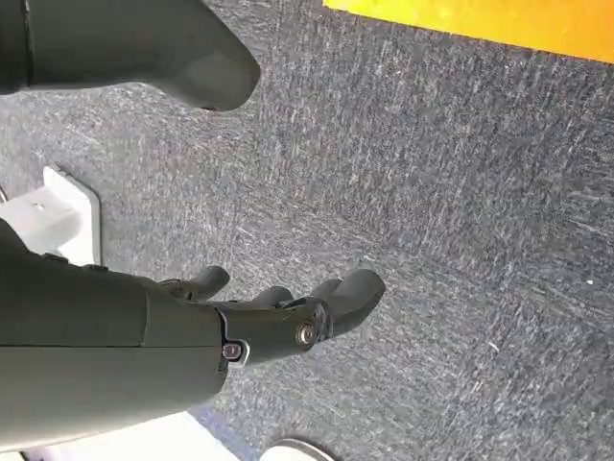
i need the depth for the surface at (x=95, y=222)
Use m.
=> Seen from the camera, the surface at (x=95, y=222) lies at a depth of 1.167 metres.
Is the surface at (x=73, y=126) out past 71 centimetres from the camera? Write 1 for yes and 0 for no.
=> 1
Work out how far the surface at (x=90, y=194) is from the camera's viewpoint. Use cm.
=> The surface at (x=90, y=194) appears at a camera distance of 114.0 centimetres.
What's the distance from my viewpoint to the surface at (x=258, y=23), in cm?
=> Relative to the camera, the surface at (x=258, y=23) sits at a depth of 68.6 centimetres.
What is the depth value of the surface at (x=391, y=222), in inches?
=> From the viewpoint of this photo, the surface at (x=391, y=222) is 26.8 inches away.
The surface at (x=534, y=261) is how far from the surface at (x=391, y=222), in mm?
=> The 3D distance between the surface at (x=391, y=222) and the surface at (x=534, y=261) comes to 203 millimetres.
